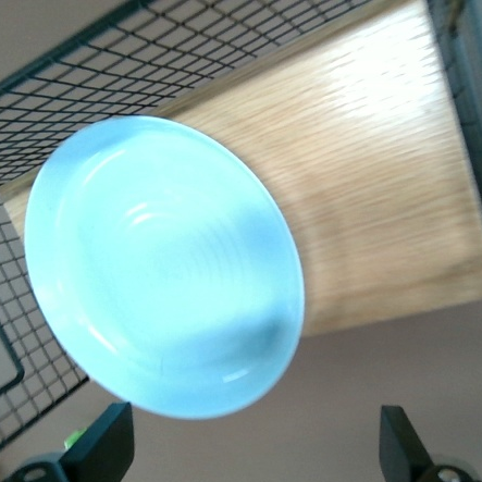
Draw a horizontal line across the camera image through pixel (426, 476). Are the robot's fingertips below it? No.
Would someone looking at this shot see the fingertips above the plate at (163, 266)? No.
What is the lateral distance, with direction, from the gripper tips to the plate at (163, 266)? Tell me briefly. About 66 mm to the left.
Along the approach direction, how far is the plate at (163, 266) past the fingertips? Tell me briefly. Approximately 104 mm.
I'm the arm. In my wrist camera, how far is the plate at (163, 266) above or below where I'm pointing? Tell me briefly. Nudge it 46 mm up.
